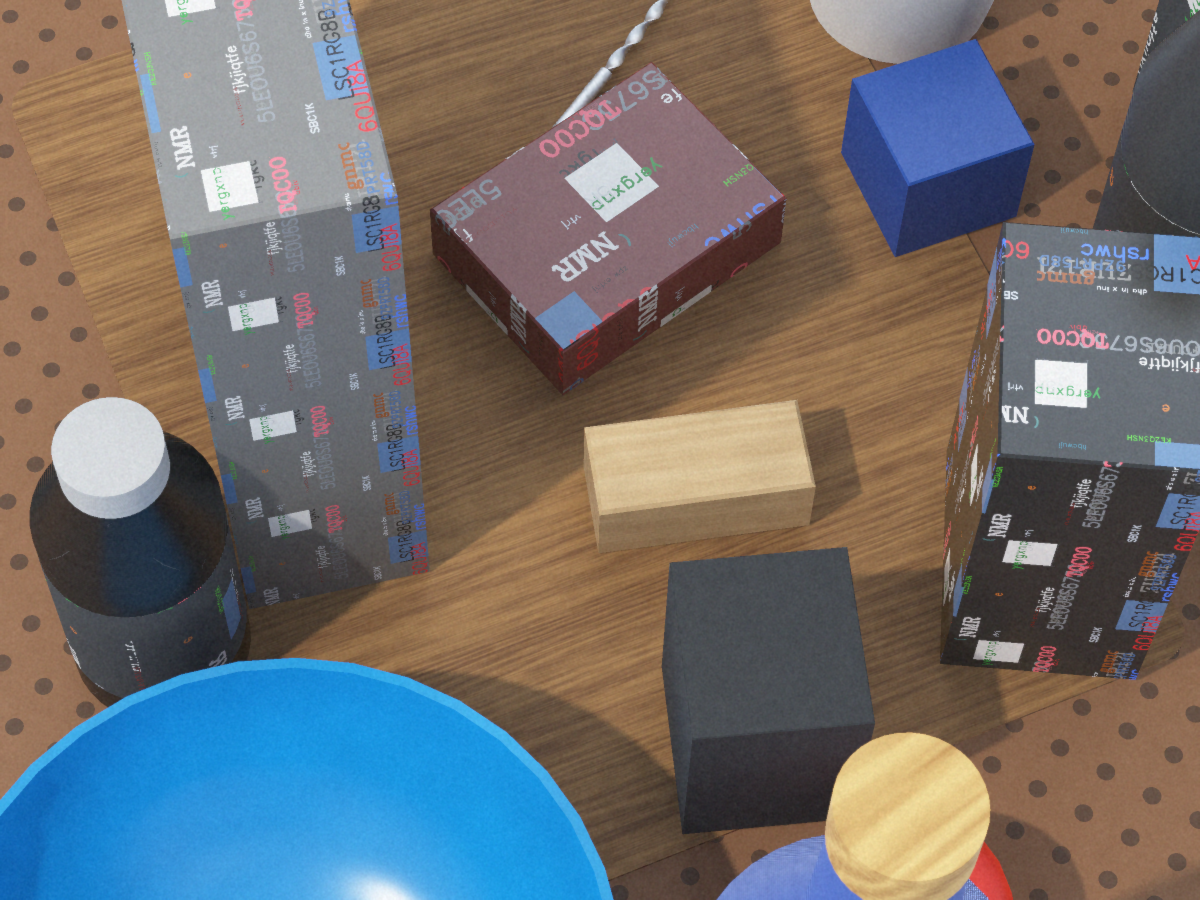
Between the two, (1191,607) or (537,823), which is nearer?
(537,823)

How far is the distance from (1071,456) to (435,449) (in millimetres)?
233

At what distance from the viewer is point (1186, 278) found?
2.674 feet

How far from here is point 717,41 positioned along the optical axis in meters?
1.016

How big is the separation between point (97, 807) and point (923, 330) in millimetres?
307

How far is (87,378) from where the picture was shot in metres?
0.953

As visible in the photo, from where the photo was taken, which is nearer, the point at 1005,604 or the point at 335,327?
the point at 335,327

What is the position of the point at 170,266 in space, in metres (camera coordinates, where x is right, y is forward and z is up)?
(-0.139, 0.971, 0.060)

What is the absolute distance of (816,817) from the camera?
88.1 centimetres

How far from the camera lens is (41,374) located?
953 mm

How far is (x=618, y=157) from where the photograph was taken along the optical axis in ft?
3.148

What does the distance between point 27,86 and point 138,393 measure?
12.6cm

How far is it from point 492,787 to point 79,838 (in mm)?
117

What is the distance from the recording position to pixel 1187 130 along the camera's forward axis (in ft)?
2.696

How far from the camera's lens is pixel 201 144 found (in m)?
0.738

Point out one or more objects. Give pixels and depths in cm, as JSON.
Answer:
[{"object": "bottle", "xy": [136, 551], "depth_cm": 81.2}, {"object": "block", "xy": [936, 147], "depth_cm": 94.4}]

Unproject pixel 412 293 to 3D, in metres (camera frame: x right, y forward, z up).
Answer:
(-0.061, 0.968, 0.051)

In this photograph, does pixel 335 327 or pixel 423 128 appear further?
pixel 423 128
